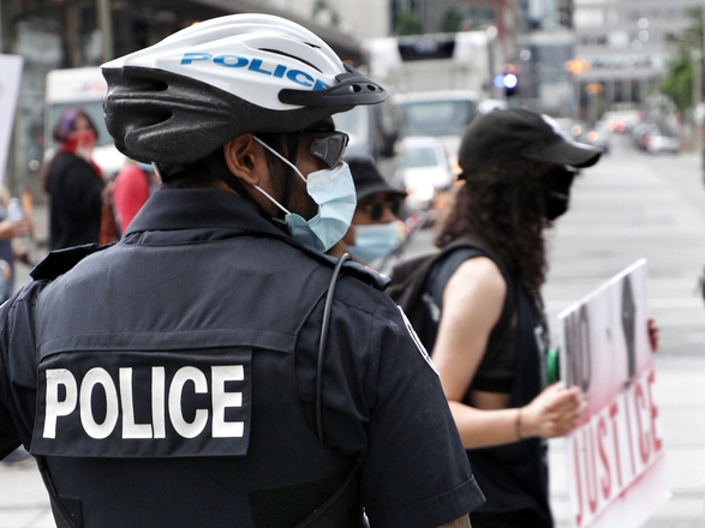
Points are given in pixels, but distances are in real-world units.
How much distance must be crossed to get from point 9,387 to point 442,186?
140 ft

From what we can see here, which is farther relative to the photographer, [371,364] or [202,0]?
[202,0]

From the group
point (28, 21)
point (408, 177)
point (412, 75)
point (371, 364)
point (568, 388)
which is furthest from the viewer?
point (28, 21)

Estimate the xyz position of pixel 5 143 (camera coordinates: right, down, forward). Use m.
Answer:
(-2.05, -0.71, 14.31)

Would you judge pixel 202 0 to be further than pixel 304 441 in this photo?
Yes

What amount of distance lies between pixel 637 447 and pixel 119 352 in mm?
4151

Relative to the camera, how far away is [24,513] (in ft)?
38.3

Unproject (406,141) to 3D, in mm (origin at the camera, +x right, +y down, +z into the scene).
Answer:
(1113, -2535, 50150)

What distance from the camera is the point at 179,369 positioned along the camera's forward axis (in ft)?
10.6

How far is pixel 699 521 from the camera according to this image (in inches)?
428

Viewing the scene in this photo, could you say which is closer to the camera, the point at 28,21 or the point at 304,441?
the point at 304,441

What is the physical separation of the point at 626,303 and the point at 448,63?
161ft

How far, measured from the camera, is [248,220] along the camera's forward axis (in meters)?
3.40

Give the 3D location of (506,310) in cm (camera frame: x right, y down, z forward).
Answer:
(38, 11, 602)

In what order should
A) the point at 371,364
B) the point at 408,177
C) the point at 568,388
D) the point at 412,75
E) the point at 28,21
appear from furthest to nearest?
the point at 28,21 > the point at 412,75 > the point at 408,177 > the point at 568,388 > the point at 371,364

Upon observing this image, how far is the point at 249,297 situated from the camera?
10.6ft

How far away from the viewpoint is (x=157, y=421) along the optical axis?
3.25 meters

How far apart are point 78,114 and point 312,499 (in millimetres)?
11618

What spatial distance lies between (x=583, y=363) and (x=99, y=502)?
3.04 m

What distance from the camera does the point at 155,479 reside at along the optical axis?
3289 mm

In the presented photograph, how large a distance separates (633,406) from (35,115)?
187 ft

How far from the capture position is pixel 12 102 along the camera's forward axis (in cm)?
1431

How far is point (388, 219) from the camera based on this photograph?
9293 millimetres
